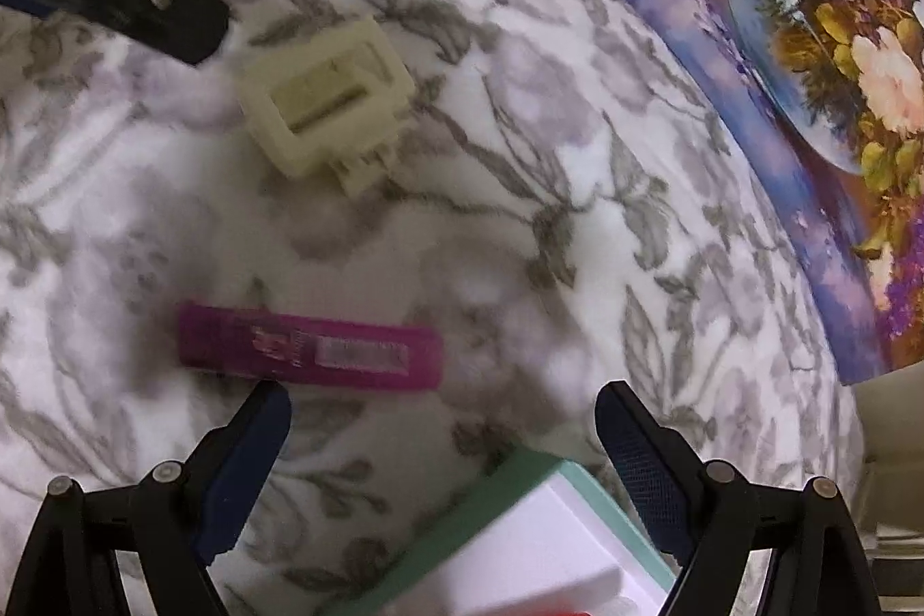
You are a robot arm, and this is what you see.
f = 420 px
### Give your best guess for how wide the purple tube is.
Around 0.019 m

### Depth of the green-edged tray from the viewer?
Around 0.111 m

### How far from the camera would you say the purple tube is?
Around 0.111 m

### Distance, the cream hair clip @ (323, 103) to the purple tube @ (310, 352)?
Around 0.074 m

